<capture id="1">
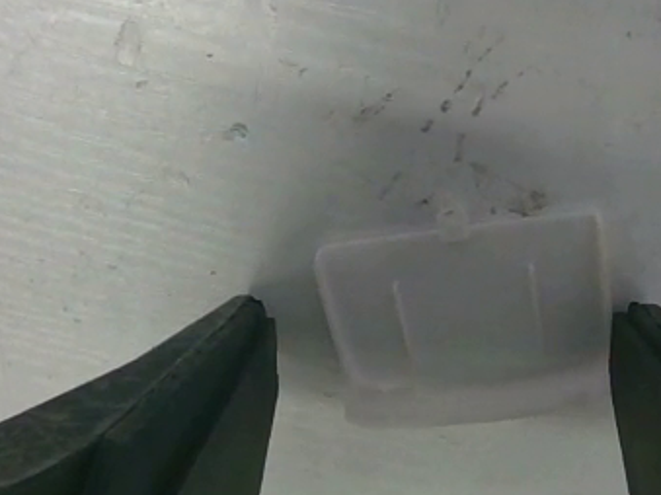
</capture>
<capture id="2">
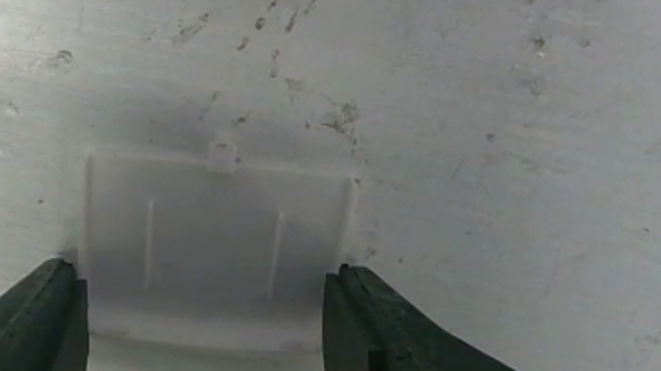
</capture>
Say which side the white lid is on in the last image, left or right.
left

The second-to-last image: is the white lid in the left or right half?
right

